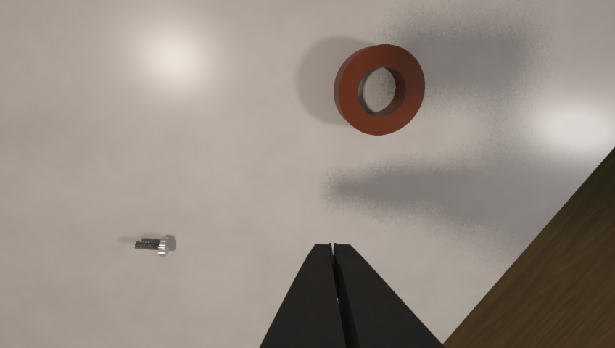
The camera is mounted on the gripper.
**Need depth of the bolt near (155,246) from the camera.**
232 millimeters

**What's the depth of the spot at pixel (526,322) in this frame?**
452 millimeters

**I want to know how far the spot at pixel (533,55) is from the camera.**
218 millimeters

